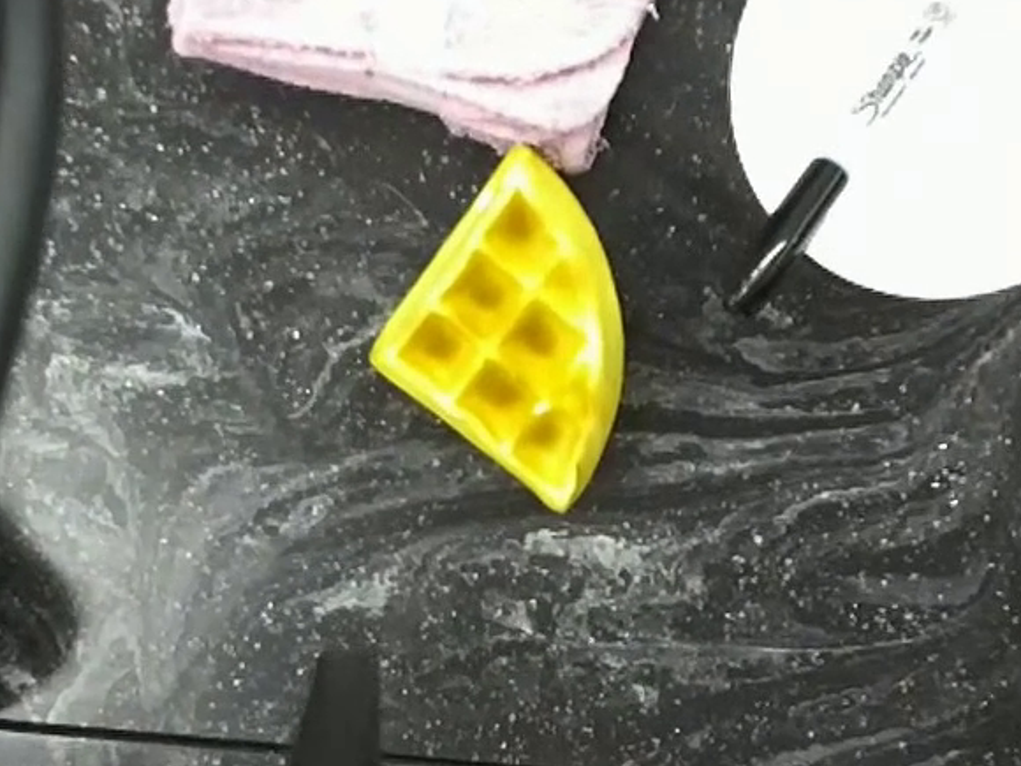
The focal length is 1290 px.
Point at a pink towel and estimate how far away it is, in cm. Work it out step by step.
Pixel: (460, 16)
Endpoints: (175, 44), (631, 44)
Size in pixels = 631 - 175 = 456 px
Real size ~ 13.7 cm
Depth = focal length * real size / size in pixels = 1290 * 13.7 / 456 = 38.8 cm
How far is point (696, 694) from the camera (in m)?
0.451
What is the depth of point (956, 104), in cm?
36.3
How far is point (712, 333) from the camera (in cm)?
41.9
